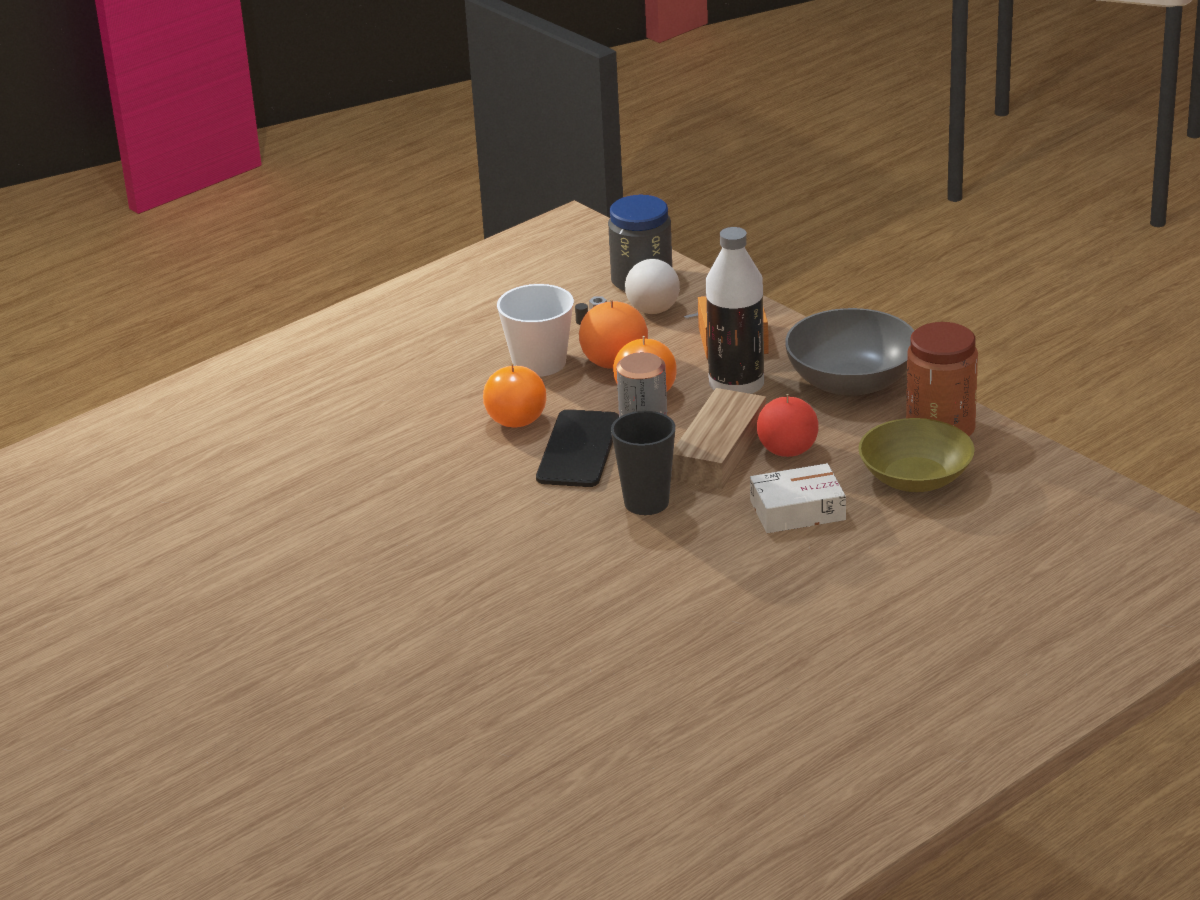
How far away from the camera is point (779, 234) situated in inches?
189.40

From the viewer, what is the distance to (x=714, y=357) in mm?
3004

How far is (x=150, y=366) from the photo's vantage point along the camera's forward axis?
4.516m

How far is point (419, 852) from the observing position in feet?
7.804

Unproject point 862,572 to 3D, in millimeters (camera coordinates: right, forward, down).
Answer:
(273, 2713, 127)

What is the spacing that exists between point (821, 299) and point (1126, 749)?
51.34 inches

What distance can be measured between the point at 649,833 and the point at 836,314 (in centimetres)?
88.7

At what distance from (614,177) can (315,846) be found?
6.580ft

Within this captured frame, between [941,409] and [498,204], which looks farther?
[498,204]

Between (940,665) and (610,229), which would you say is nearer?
(940,665)

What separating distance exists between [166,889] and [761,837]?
0.540 meters

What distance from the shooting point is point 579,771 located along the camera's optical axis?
2.464 metres

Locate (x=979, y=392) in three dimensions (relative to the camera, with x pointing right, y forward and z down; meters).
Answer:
(0.628, 4.314, -0.095)

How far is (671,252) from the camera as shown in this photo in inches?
127.06

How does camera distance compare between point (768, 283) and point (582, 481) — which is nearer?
point (582, 481)

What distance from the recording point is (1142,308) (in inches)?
177.95

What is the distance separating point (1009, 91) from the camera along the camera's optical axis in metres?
5.162
